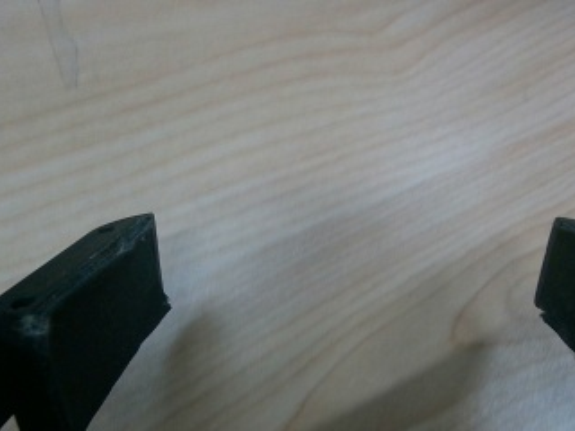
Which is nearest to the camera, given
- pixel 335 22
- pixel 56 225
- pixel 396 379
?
pixel 396 379

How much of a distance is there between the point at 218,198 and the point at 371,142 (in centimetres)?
5.6

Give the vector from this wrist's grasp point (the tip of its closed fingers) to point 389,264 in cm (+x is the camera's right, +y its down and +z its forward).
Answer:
(1.3, 0.7, 0.1)

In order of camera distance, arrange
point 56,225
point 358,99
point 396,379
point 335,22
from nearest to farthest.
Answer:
point 396,379 < point 56,225 < point 358,99 < point 335,22

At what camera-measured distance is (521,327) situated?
10.3 cm

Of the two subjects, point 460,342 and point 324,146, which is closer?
point 460,342

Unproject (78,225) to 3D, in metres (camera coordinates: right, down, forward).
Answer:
(-0.065, 0.003, 0.125)

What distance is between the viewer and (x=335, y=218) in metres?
0.122

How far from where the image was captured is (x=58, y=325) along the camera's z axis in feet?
0.200

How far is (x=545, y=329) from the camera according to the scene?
0.103 m

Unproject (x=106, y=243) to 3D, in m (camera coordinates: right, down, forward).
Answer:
(-0.034, 0.005, 0.076)

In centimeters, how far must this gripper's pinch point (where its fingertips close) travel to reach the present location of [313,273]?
1.3

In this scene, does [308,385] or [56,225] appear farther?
[56,225]

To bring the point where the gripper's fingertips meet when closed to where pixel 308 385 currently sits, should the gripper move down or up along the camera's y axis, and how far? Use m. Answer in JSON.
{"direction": "down", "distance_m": 0.036}

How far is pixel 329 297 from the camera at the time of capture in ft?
0.362

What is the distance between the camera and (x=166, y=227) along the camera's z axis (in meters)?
0.123

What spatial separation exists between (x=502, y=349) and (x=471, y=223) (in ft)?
0.125

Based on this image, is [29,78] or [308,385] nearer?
[308,385]

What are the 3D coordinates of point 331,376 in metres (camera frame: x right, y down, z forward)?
(0.012, 0.042, 0.100)

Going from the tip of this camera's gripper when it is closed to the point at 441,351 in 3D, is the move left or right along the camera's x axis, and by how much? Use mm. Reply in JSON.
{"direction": "right", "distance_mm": 24}

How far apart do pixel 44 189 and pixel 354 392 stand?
11.4cm

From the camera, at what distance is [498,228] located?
4.64 inches

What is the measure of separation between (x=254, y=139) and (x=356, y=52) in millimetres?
60

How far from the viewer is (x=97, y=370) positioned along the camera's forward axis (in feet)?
0.228

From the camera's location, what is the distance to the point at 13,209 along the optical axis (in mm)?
128

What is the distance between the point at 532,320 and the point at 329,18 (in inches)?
5.57

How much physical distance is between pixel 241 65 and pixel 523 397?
145 mm
